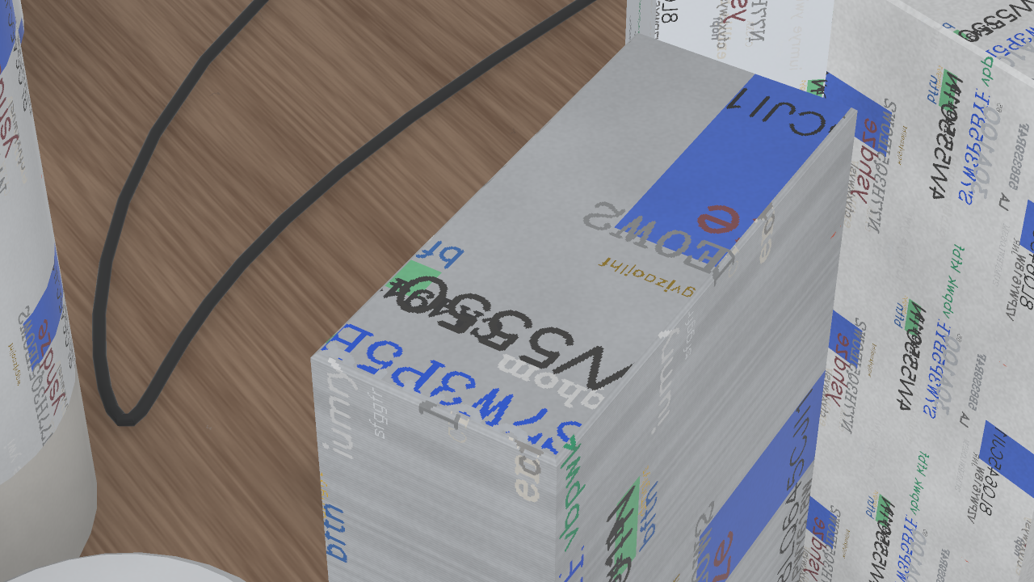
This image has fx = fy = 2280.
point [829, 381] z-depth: 449 mm
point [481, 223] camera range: 334 mm
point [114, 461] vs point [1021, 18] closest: Point [1021, 18]
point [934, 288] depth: 410 mm
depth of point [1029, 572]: 430 mm
